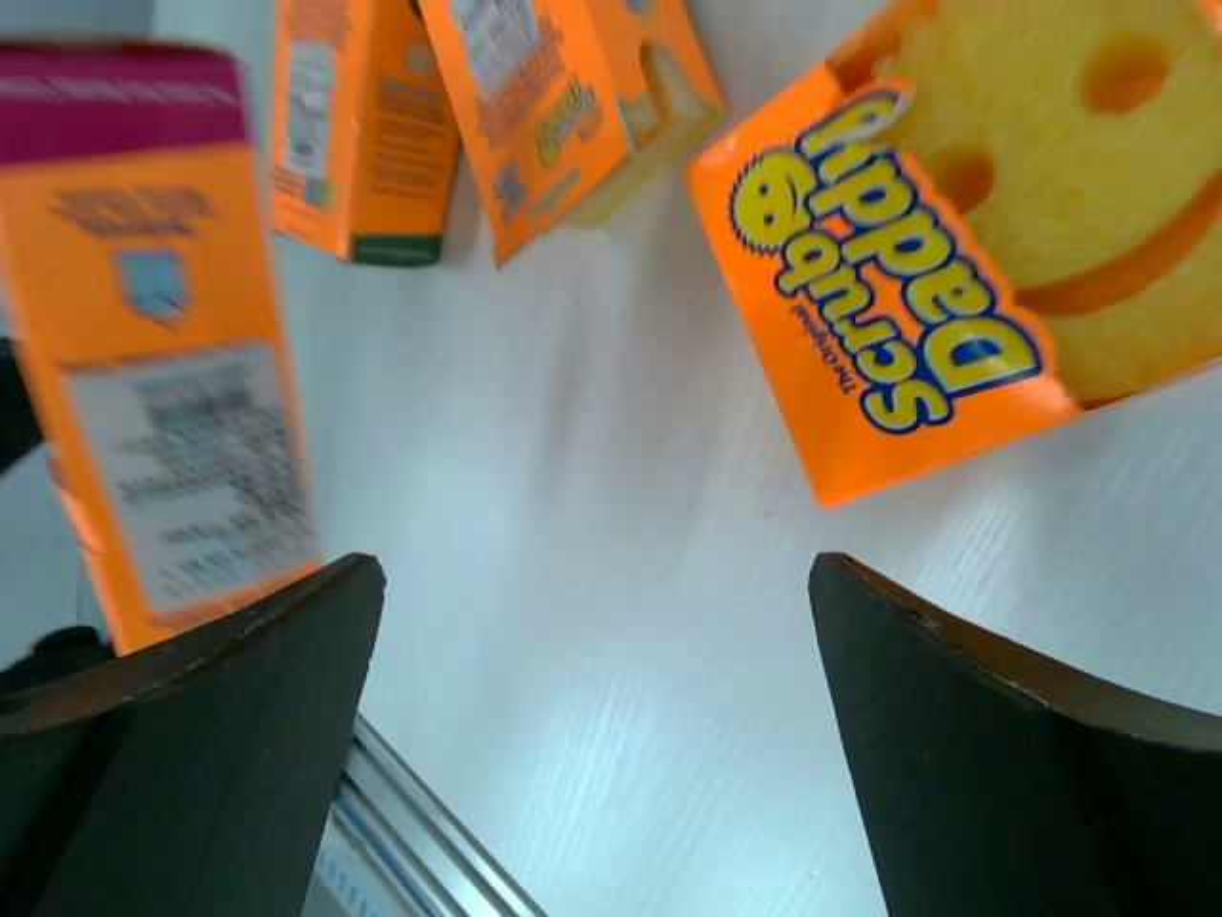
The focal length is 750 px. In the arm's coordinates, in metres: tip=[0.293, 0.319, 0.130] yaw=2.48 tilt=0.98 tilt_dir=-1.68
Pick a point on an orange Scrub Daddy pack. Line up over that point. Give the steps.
Orange Scrub Daddy pack: at (957, 247)
Spot straight below the gripper: (815, 504)
Gap right in the image ≈ 0.050 m
Gap up in the image ≈ 0.068 m
Image right, in the arm's axes = (cos(yaw), sin(yaw)) = (cos(2.48), sin(2.48)) = (-0.789, 0.614)
Image up, in the arm's axes = (-sin(yaw), cos(yaw)) = (-0.614, -0.789)
Move = gap right × image right + gap up × image up = 0.050 × (-0.789, 0.614) + 0.068 × (-0.614, -0.789) = (-0.081, -0.023) m
Goal = tip + move = (0.293, 0.319) + (-0.081, -0.023) = (0.212, 0.296) m
Distance to move = √((-0.081)² + (-0.023)²) = 0.084 m
Lined up before the move (within 0.02 m)? 0.084 ≥ 0.02, so no
